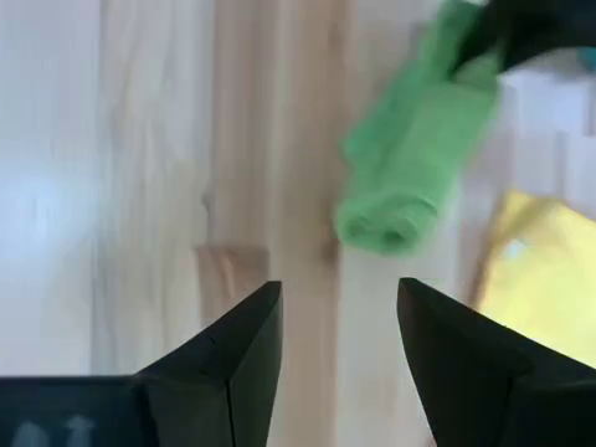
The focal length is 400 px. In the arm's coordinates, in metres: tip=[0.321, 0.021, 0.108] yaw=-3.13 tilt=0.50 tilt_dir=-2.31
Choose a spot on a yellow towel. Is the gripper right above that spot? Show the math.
Yellow towel: at (564, 262)
Going straight down, the gripper lands at: (249, 266)
Offset right in the image ≈ 0.236 m
Offset up in the image ≈ -0.006 m
Image right, in the arm's axes = (cos(yaw), sin(yaw)) = (cos(-3.13), sin(-3.13)) = (-1.000, -0.012)
Image up, in the arm's axes = (-sin(yaw), cos(yaw)) = (0.012, -1.000)
Move = offset right * image right + offset up * image up = 0.236 * (-1.000, -0.012) + (-0.006) * (0.012, -1.000) = (-0.236, 0.003) m
New position = tip + move = (0.321, 0.021) + (-0.236, 0.003) = (0.085, 0.024) m
Distance to move = sqrt((-0.236)^2 + 0.003^2) = 0.236 m
Lined up (within 0.02 m)? 0.236 >= 0.02, so no
